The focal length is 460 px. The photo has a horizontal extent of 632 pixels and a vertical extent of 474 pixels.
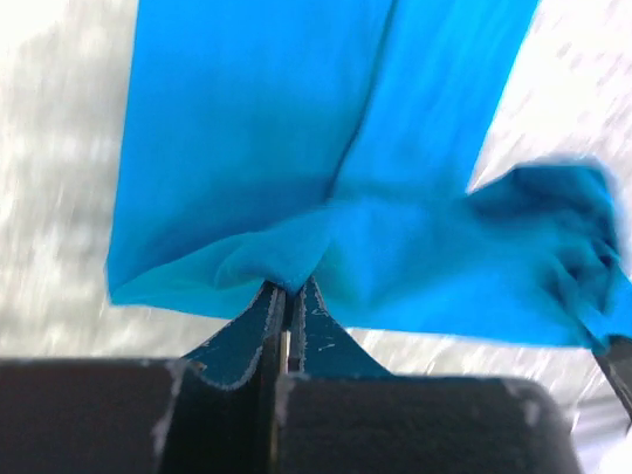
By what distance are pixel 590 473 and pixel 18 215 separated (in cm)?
77.8

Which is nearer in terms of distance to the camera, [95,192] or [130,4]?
[130,4]

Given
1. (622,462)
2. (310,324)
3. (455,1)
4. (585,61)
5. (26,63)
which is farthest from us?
(622,462)

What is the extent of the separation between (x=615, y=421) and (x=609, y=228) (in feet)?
1.83

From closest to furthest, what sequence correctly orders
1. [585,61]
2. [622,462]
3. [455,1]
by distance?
[455,1], [585,61], [622,462]

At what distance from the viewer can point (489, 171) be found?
1.017 ft

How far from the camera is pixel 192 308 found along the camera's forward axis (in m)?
0.22

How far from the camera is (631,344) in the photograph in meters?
0.18

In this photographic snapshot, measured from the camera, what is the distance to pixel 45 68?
0.565 ft

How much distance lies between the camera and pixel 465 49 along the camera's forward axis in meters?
0.26

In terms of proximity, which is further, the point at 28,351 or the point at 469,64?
the point at 469,64

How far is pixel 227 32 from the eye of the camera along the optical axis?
196mm

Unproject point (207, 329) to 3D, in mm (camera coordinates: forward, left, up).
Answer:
(254, 60, -51)

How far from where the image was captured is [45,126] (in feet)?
0.59

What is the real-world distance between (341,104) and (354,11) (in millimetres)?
45

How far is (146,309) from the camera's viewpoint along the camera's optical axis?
23.2 centimetres

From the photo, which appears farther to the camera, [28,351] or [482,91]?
[482,91]

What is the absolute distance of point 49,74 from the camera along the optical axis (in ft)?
0.57

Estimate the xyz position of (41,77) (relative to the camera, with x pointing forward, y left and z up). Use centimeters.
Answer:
(17.3, 10.6, 6.1)

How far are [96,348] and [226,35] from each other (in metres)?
0.16

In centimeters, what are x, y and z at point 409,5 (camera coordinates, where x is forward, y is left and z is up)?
(23.2, -4.8, 11.9)

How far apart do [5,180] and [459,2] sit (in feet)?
0.78

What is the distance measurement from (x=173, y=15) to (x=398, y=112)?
0.417ft
